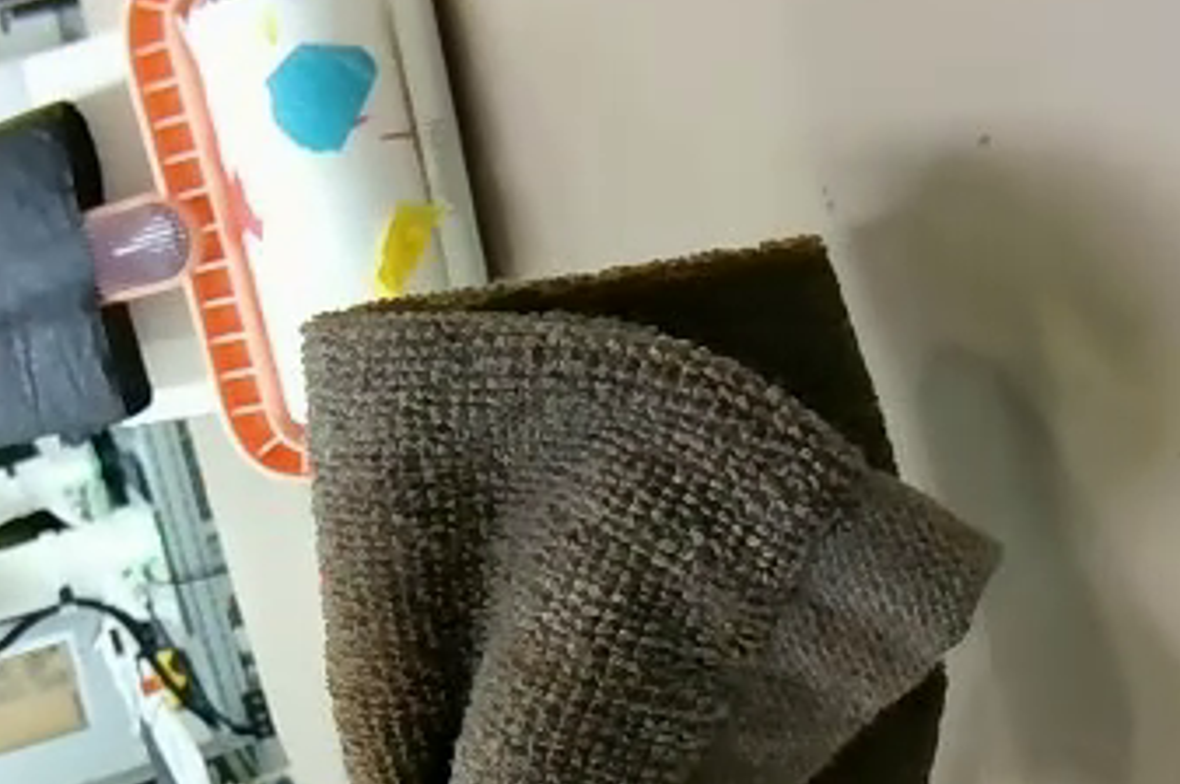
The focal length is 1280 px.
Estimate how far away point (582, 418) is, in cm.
11.9
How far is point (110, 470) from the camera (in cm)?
236.8
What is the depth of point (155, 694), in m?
2.368
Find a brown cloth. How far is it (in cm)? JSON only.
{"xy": [635, 572], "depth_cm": 11.7}
